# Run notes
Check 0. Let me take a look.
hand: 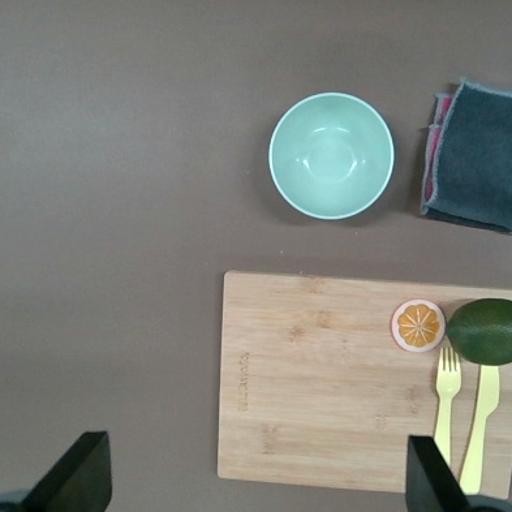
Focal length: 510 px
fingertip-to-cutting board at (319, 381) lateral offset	right by 40 mm
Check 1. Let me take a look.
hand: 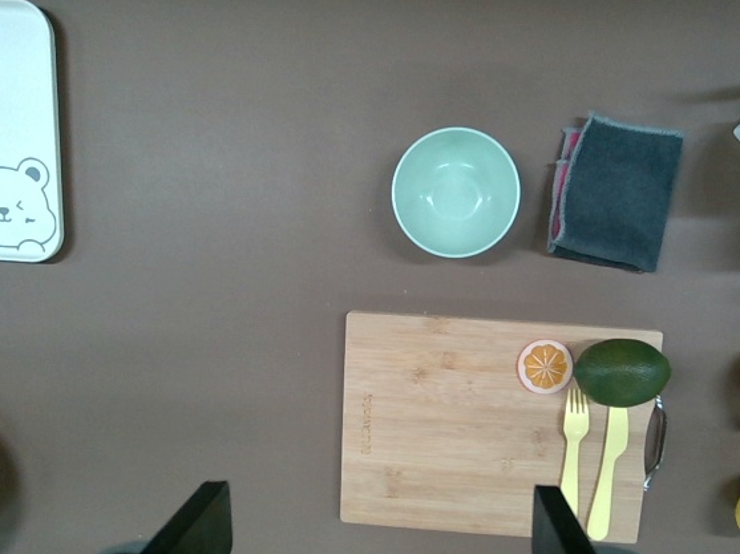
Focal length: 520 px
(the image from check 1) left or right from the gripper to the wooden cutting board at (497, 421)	right
